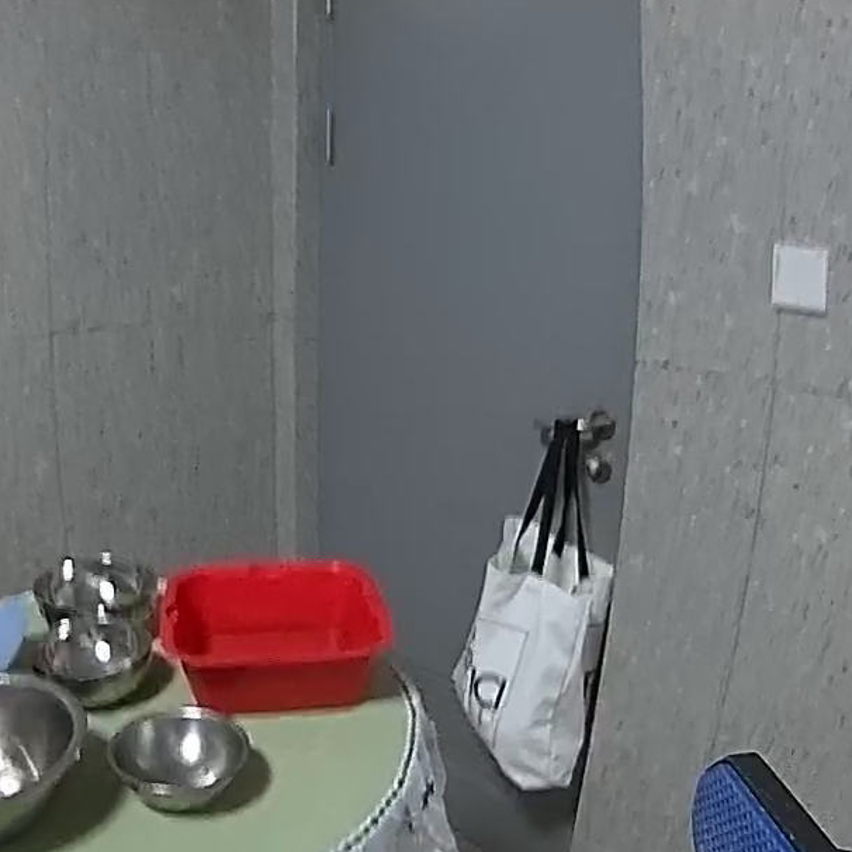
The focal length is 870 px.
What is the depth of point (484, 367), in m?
1.60
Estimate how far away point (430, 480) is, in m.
1.77
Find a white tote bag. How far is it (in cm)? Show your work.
Pixel: (539, 629)
Edges: (506, 776), (569, 419)
Size in the image = sqrt((569 - 506)^2 + (776 - 419)^2) = 363 px
True size ≈ 62.5 cm
Distance = focal length * true size / size in the image = 870 * 62.5 / 363 = 149.8 cm
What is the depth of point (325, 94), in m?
1.76
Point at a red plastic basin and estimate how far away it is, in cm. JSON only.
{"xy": [295, 616], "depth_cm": 98.6}
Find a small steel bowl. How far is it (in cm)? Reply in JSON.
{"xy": [93, 654], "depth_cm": 84.7}
